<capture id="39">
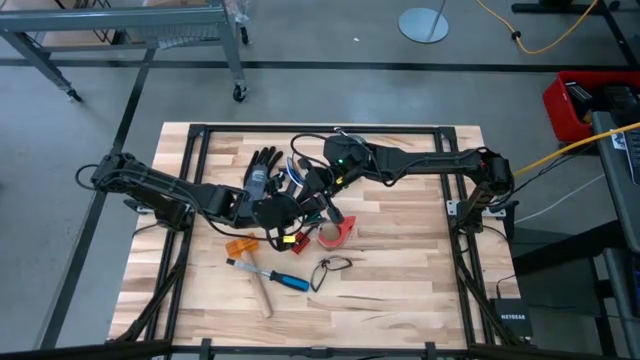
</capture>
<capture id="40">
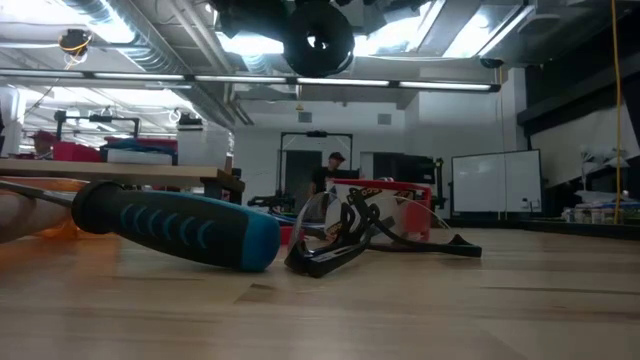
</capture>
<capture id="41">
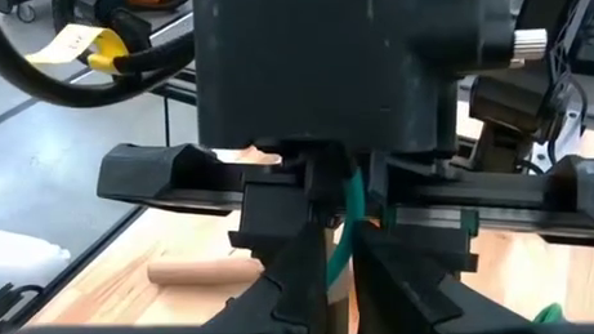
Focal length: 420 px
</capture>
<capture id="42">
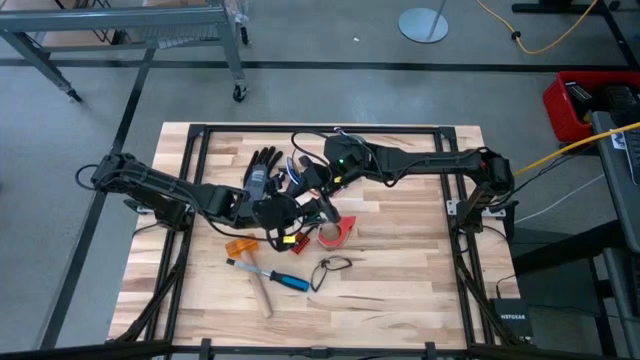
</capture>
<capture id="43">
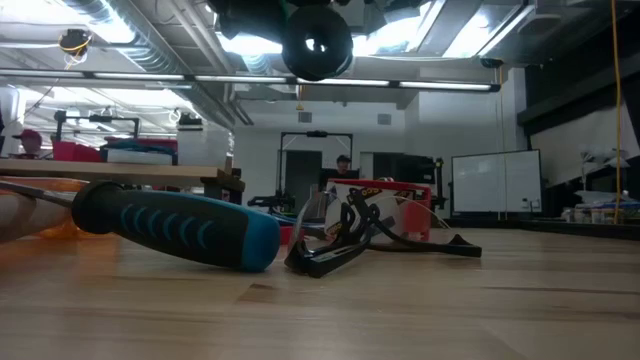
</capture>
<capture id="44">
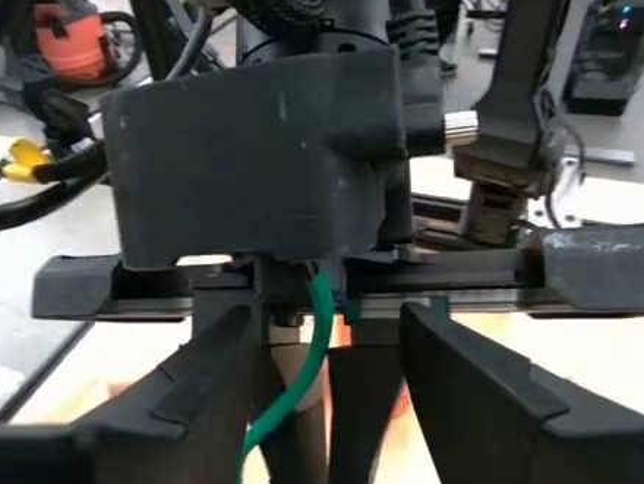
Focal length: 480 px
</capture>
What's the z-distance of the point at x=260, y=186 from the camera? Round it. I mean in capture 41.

13 cm

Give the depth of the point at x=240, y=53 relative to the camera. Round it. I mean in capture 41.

8 cm

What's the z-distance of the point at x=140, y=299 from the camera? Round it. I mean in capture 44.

15 cm

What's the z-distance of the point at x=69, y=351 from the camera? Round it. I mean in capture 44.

46 cm

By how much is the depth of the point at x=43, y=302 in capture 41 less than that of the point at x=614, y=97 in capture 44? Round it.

191 cm

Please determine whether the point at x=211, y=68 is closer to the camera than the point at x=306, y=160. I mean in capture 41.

Yes

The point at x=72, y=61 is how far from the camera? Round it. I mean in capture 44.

286 cm

